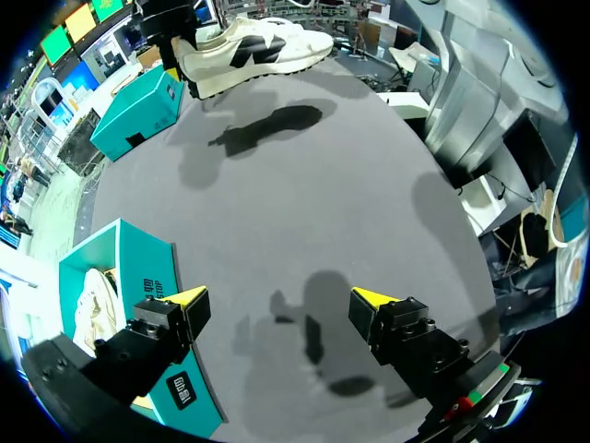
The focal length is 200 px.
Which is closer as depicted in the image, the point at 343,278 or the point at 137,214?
the point at 343,278

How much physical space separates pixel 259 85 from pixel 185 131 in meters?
0.270

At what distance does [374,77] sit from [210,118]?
1.965 metres

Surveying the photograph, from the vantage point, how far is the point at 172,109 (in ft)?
1.501

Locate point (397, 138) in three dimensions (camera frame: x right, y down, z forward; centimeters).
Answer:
(26.2, -19.6, 38.5)

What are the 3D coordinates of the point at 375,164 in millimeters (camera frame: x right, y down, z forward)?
(179, -115, 361)

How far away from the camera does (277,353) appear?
25.3cm

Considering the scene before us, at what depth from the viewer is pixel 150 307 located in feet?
0.197

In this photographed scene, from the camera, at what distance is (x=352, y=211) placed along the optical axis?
1.080ft

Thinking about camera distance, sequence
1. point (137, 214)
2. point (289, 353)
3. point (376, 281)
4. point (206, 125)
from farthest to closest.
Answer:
point (206, 125) > point (137, 214) > point (376, 281) > point (289, 353)

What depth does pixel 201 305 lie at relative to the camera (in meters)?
0.093

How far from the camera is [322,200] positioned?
1.120 feet

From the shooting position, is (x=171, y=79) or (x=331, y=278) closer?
(x=331, y=278)

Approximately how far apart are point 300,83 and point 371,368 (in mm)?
719

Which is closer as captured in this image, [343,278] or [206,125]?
[343,278]

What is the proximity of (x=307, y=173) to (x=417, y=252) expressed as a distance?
0.830 ft

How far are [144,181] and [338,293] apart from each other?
20.48 inches

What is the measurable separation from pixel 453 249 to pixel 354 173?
10.19 inches

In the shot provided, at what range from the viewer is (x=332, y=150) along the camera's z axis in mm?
381

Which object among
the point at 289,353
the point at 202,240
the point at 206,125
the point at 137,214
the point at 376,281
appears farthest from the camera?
the point at 206,125

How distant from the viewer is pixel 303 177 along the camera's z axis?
0.361 metres

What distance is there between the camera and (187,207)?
360mm

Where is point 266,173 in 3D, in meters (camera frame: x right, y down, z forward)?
(-0.042, -0.091, 0.371)
